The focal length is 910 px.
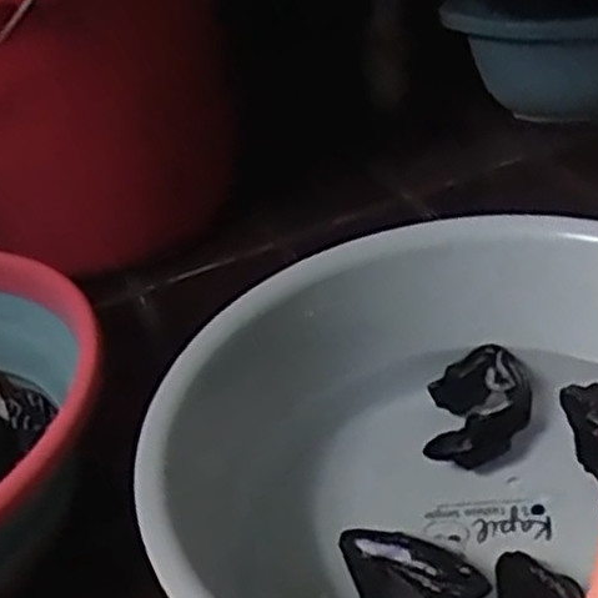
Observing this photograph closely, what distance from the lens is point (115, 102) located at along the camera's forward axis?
1017 millimetres

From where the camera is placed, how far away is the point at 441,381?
67.7 cm

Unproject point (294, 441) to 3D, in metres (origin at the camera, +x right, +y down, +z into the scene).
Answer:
(-0.004, 0.101, 0.648)

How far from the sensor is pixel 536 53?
40.42 inches

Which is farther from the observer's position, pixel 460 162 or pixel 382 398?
pixel 460 162

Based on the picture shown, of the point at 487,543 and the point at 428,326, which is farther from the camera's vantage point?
the point at 428,326

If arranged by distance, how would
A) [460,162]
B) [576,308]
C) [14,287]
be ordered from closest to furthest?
[576,308], [14,287], [460,162]

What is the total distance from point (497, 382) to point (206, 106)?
63.4 centimetres

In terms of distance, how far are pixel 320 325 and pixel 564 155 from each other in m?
0.507

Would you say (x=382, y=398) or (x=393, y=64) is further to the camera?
(x=393, y=64)

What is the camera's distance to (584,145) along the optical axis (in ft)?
3.378

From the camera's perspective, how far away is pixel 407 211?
3.253 feet

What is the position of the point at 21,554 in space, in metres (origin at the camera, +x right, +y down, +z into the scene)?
(-0.179, 0.165, 0.583)

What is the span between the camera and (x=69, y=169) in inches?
42.82

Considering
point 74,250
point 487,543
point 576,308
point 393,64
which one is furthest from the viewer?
point 74,250

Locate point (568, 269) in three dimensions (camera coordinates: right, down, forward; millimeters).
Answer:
(185, -21, 633)

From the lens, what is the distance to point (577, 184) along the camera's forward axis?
102.6 cm

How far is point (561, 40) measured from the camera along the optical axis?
3.368 ft

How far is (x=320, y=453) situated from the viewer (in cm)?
66.0

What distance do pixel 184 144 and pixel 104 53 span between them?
1.008 ft

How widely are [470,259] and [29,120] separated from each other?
20.11 inches

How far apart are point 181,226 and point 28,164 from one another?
0.350 m

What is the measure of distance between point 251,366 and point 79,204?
0.635m
